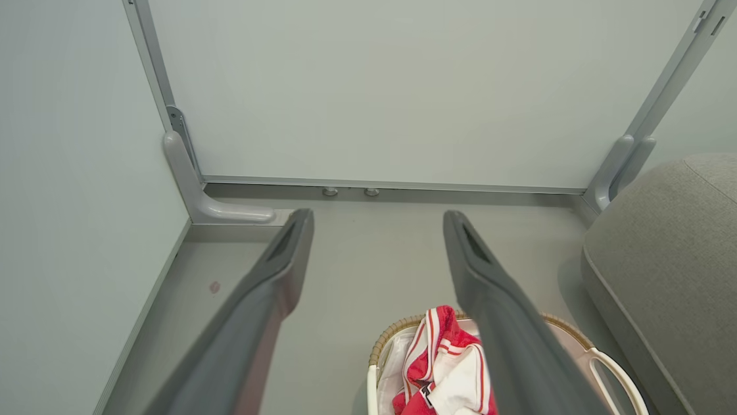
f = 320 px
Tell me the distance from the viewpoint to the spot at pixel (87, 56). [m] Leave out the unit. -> 0.327
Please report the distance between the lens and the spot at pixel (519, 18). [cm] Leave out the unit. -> 54.2
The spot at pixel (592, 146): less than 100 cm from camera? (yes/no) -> yes
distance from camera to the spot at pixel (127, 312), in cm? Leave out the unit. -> 42.2
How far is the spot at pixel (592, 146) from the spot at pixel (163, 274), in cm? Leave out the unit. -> 91.8
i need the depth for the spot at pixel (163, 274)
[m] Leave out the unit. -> 0.513
